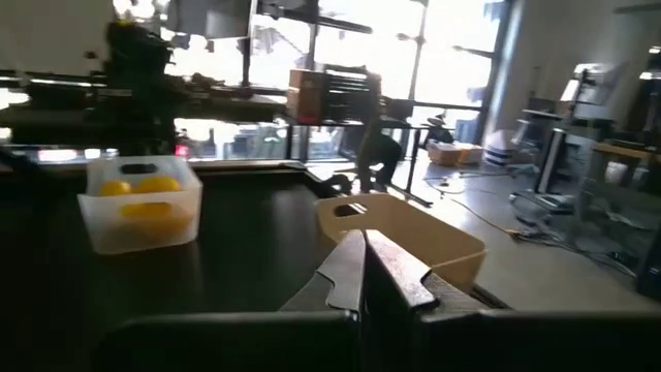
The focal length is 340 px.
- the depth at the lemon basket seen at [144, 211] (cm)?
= 42.5
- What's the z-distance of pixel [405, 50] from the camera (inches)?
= 169.9
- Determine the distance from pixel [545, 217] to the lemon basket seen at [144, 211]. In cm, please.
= 366.6
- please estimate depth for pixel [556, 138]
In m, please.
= 3.638
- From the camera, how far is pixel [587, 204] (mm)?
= 2802
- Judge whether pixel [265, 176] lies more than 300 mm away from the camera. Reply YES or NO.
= YES
